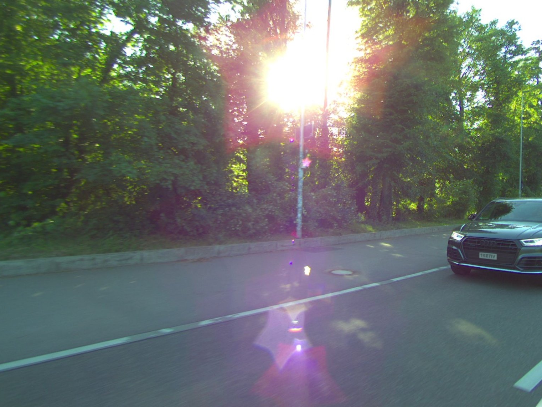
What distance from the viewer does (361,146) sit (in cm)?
1720

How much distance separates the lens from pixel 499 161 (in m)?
29.7

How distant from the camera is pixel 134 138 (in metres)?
8.47

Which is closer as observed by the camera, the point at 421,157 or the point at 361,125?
the point at 361,125

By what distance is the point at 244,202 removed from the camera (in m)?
11.1

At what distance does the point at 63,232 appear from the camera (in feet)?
29.6

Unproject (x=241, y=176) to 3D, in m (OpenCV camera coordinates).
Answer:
(-1.25, -1.14, 15.39)

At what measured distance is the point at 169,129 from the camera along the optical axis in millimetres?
9564

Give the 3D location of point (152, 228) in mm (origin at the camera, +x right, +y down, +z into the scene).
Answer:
(-3319, 675, 10199)

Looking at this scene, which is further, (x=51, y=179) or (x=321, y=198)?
(x=321, y=198)

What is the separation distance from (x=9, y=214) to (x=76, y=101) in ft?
15.5

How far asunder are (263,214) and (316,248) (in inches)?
91.8

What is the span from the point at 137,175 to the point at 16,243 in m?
3.06

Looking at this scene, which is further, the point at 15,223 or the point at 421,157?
the point at 421,157

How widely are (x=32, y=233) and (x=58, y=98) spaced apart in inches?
137

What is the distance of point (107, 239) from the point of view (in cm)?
920

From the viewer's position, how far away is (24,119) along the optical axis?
8330 mm

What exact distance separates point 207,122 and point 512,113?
40.1m

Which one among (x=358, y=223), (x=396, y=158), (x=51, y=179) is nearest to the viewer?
(x=51, y=179)

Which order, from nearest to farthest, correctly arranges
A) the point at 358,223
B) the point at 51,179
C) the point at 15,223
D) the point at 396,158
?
the point at 15,223, the point at 51,179, the point at 358,223, the point at 396,158

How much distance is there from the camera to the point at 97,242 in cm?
905

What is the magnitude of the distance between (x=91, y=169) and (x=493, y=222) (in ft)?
28.6

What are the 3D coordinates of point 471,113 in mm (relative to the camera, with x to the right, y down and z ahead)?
(20333, -8740, 34600)
